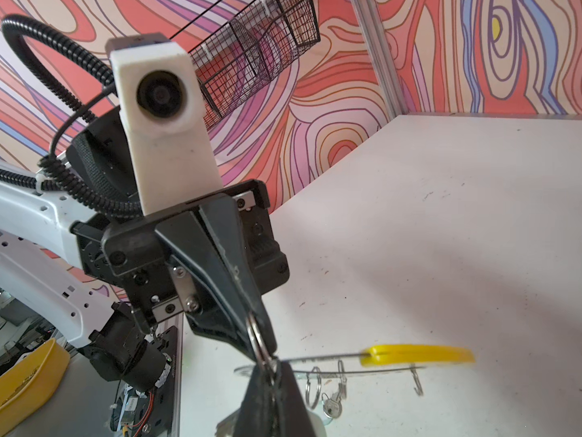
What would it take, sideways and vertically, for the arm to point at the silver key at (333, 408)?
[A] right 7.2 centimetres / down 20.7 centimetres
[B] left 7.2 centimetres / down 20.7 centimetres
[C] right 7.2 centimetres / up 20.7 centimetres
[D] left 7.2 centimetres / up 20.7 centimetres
[A] right 7.2 centimetres / down 20.7 centimetres
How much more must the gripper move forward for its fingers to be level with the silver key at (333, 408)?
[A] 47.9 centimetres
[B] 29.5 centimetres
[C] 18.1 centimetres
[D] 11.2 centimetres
[D] 11.2 centimetres
